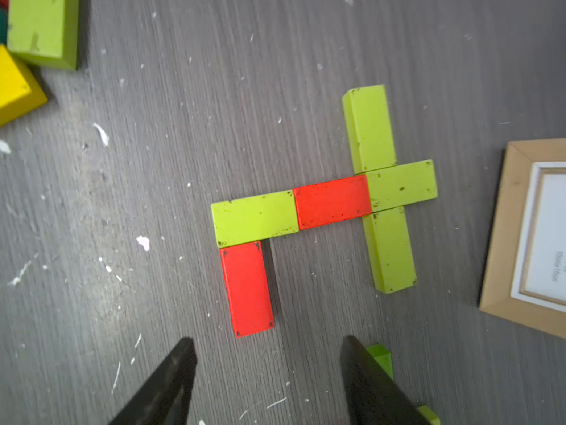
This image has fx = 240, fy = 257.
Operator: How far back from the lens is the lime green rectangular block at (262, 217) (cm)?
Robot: 17.1 cm
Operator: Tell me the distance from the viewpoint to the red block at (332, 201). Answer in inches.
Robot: 7.1 in
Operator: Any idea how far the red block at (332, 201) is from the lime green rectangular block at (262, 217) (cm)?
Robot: 5.3 cm
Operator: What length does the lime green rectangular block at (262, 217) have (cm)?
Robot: 5.8 cm
